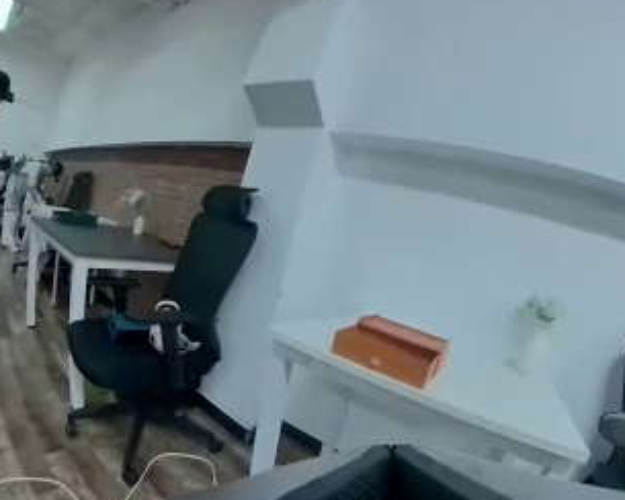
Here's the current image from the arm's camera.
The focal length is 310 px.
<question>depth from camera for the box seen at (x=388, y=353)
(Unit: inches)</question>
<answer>Approximately 25.6 inches.</answer>
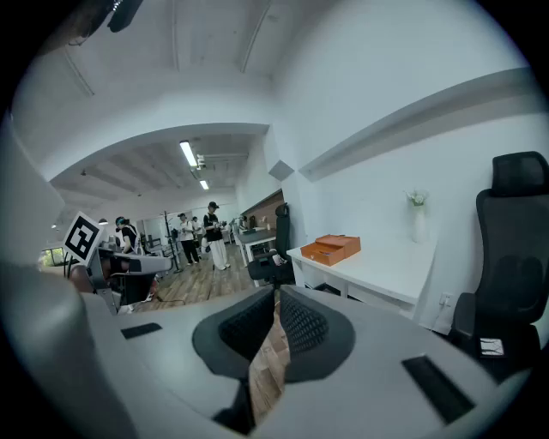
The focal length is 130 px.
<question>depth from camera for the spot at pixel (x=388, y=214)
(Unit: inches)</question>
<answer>Approximately 30.6 inches.</answer>
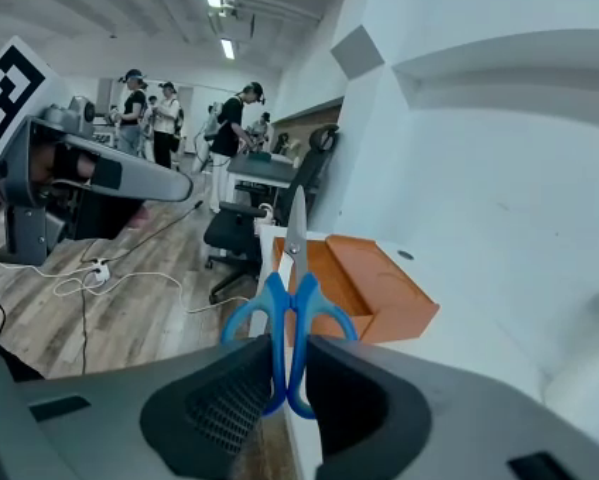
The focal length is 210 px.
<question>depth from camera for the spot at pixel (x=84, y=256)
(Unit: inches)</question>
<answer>Approximately 51.5 inches.</answer>
